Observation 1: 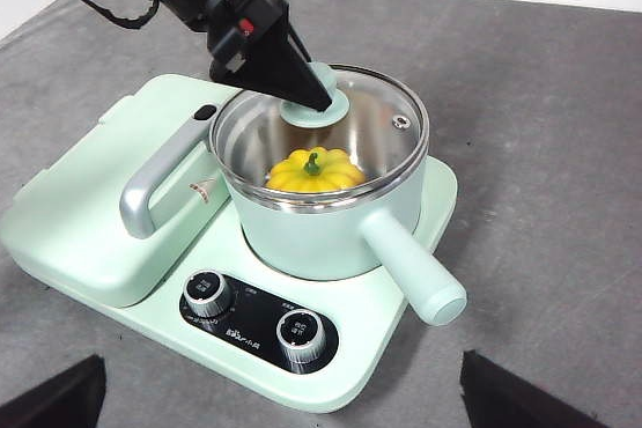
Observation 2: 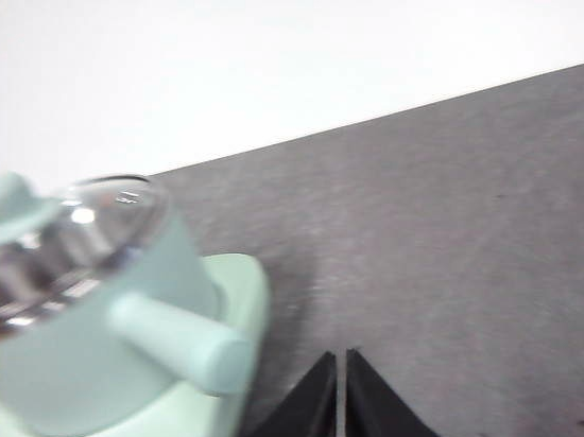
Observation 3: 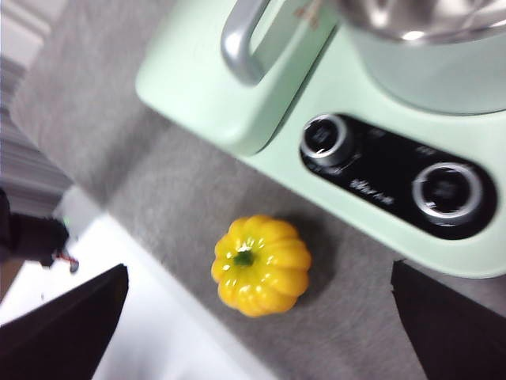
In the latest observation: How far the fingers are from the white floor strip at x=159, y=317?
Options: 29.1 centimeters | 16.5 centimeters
29.1 centimeters
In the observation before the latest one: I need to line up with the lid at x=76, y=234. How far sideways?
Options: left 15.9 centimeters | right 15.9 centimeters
left 15.9 centimeters
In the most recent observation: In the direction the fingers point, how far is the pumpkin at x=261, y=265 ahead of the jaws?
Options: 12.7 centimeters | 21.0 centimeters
12.7 centimeters
